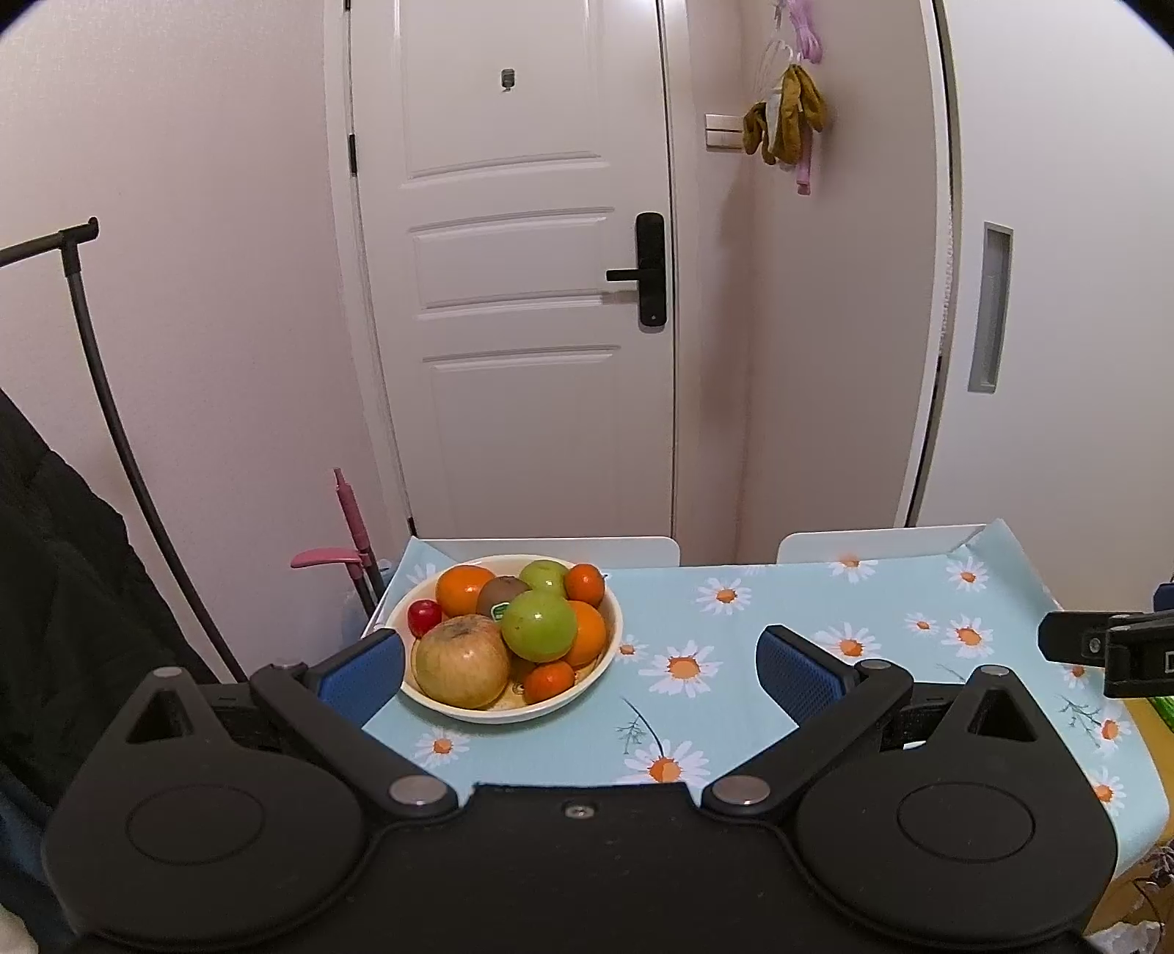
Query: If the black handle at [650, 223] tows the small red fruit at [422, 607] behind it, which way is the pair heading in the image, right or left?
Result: Right.
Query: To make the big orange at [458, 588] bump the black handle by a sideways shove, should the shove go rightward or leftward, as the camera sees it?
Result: Rightward.
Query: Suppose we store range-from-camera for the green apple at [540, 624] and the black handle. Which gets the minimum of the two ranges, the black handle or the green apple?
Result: The green apple.
